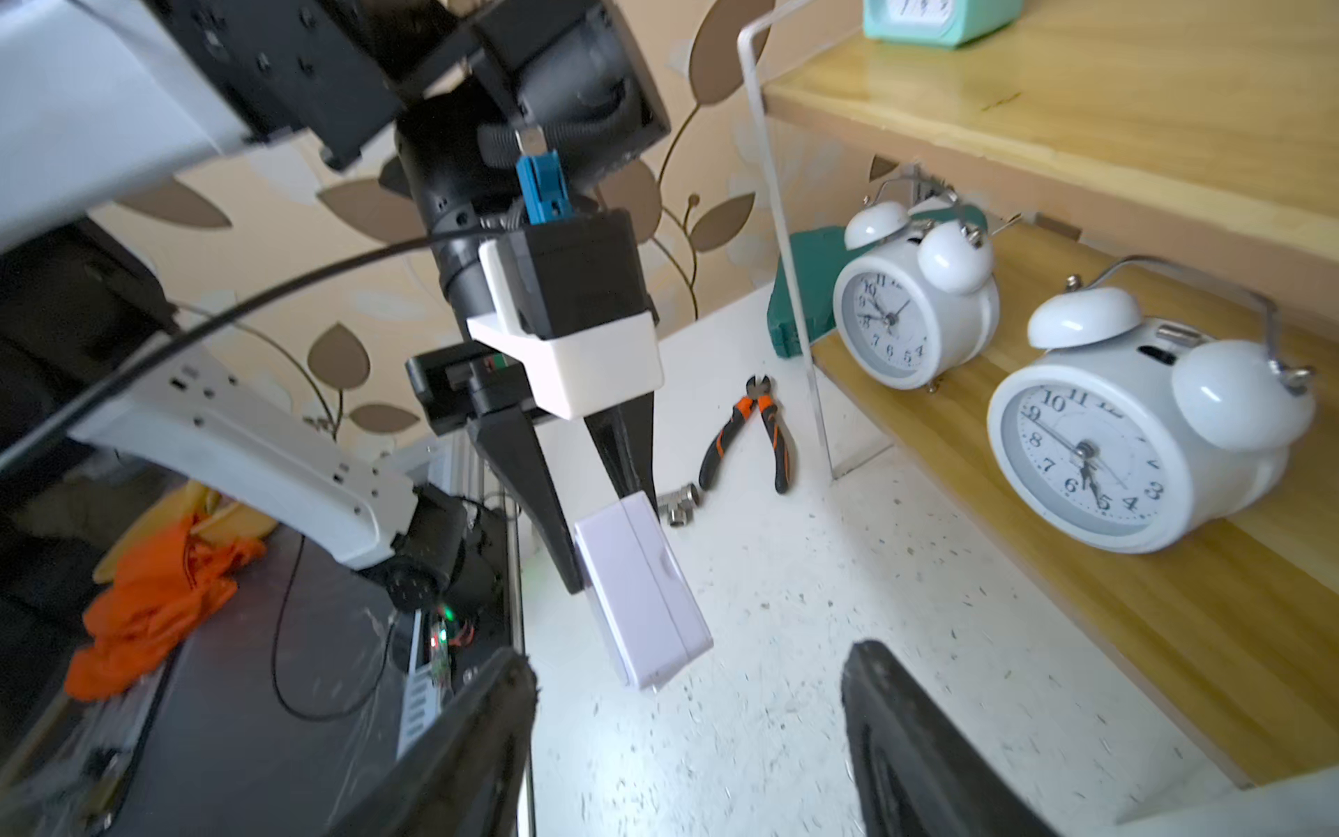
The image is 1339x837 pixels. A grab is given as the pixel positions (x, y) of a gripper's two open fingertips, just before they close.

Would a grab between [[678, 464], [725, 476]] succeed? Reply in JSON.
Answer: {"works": false, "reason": "off_balance"}

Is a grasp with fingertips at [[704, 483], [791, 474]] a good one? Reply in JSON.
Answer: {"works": false, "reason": "off_balance"}

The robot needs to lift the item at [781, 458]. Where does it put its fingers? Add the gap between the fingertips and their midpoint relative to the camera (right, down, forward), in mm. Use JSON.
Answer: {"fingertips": [[696, 444], [743, 453]], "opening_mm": 58, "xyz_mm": [43, 40, 516]}

